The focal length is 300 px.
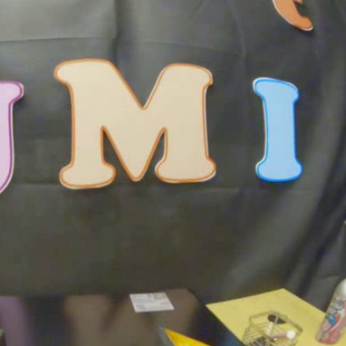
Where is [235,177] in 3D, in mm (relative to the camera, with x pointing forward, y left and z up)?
(756, -163, -10)

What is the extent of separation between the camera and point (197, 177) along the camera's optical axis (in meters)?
0.72

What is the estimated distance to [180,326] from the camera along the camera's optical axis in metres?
0.27

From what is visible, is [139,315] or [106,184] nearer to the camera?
[139,315]

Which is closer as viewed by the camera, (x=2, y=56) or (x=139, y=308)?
(x=139, y=308)

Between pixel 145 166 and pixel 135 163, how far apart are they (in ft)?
0.08

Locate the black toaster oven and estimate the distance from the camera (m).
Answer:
(60, 332), 0.238 m

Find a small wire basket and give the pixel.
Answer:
[272,338]

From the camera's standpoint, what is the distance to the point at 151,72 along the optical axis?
0.68 m

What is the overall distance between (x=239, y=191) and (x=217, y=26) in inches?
20.77

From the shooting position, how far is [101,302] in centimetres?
31.4

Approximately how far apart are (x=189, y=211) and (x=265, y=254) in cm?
28.8

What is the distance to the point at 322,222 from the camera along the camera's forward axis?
2.841 feet

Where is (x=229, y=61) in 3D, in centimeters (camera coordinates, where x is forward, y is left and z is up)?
(75.6, -17.3, 34.6)

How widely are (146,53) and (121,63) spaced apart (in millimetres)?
72

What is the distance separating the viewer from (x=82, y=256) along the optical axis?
61.9 centimetres

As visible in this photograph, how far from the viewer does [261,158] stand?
0.79 metres

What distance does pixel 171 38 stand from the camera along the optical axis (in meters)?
0.70

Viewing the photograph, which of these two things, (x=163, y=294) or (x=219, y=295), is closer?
(x=163, y=294)

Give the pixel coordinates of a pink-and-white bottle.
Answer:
(340, 306)
